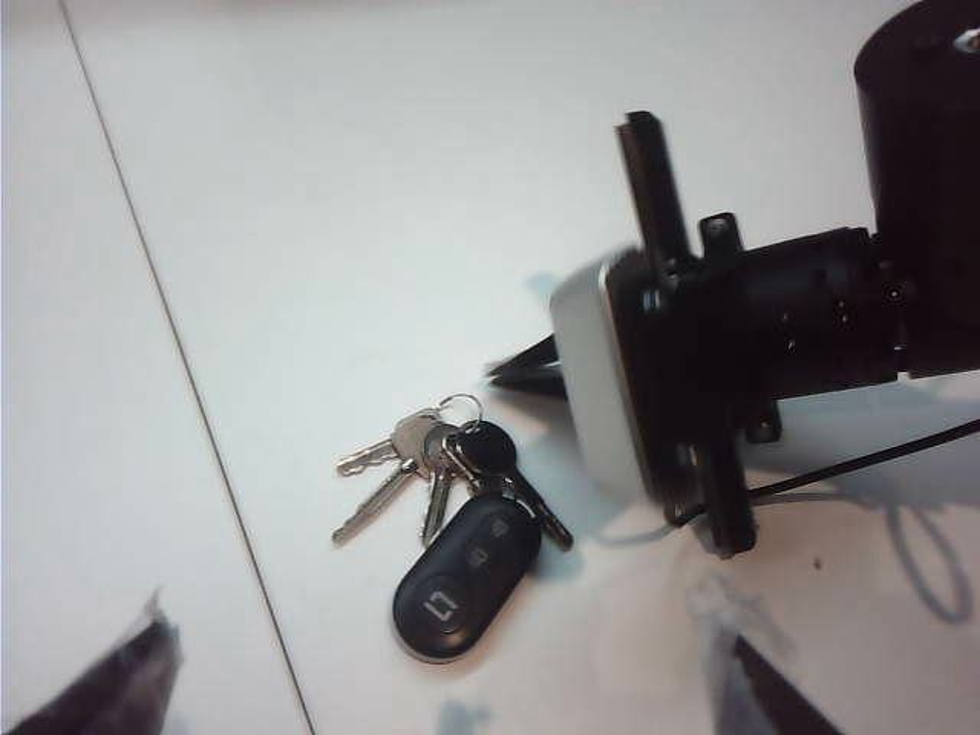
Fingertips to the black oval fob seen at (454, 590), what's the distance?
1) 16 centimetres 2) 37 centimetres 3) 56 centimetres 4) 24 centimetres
1) 16 centimetres
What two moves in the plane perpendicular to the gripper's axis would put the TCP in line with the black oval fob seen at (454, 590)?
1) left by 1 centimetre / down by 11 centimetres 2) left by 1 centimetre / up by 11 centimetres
1) left by 1 centimetre / down by 11 centimetres
